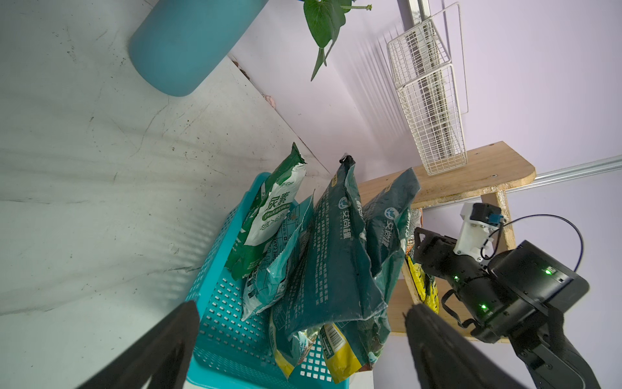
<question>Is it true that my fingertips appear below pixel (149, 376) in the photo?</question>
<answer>No.</answer>
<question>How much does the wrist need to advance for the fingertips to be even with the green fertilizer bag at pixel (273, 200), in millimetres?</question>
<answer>Something like 183 mm.</answer>
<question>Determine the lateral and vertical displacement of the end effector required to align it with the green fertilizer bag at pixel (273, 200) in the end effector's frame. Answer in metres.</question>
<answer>Go 0.042 m to the left and 0.048 m down.</answer>
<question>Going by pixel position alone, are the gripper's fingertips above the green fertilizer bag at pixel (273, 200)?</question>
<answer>No.</answer>
